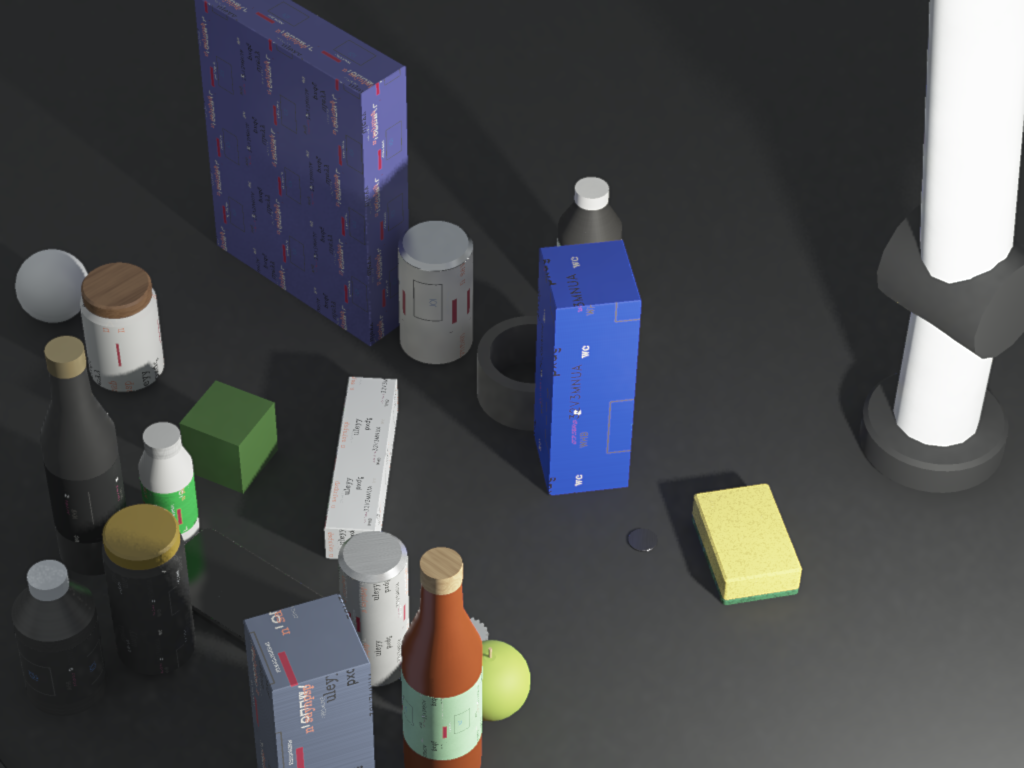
I need the actual distance from the box at (585,366) to the block at (230,436), not the on-screen one. In centimeters, please.
31 cm.

How far is the ball at (50,285) from me, looking through this camera? In centimeters, please.
217 cm.

Which of these two is further from the camera: point (475,365), point (115,729)?
Point (475,365).

What's the range from the camera to the block at (230,436)? In centimeters, please.
203 cm.

Which one is farther, camera-wise: point (925,23) or the box at (585,366)?
Point (925,23).

I want to know how far point (318,7) is from the camera. In centimeters, please.
257 cm.

Give me the range from the camera to point (747,497). In centimeters, please.
203 cm.

So how far away from us is point (355,434) in this picture? In centimeters, please.
207 cm.

